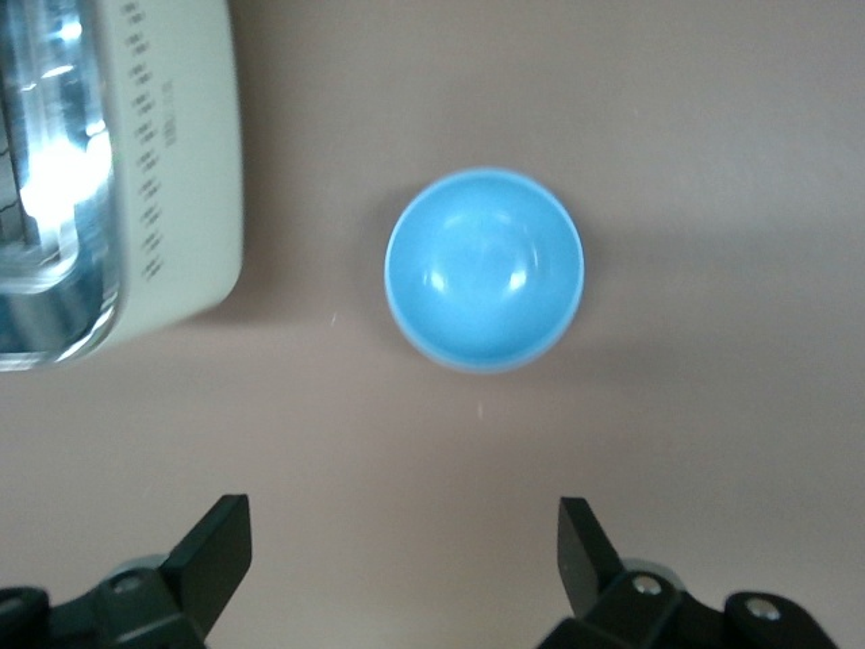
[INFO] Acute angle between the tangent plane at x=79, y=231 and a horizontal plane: 4°
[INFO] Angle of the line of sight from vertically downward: 11°
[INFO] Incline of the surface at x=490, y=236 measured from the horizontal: 10°
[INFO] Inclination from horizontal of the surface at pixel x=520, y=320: 32°
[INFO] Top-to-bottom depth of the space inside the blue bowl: 31 millimeters
